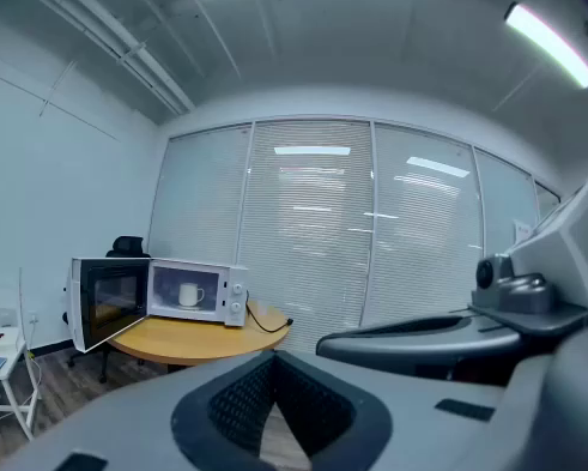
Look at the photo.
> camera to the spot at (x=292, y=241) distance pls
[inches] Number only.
59.1
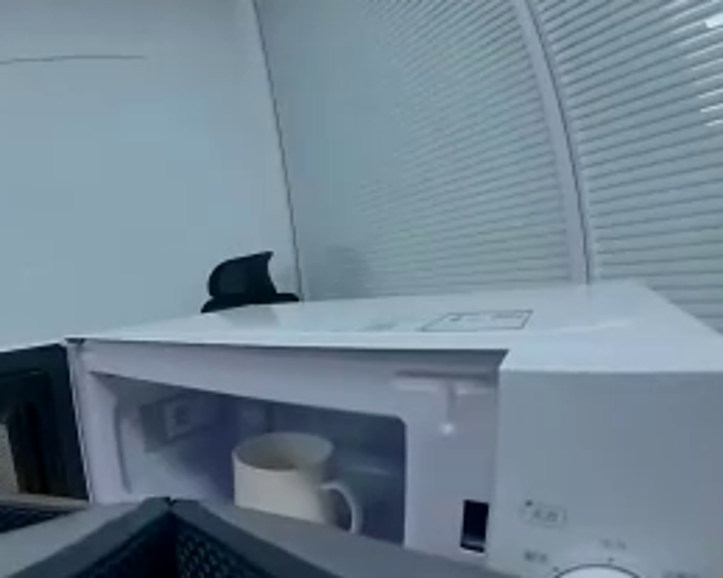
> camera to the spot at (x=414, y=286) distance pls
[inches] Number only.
53.0
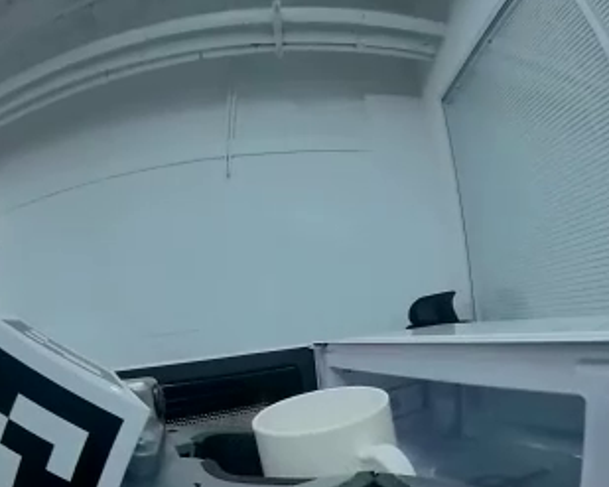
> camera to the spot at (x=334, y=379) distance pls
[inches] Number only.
13.6
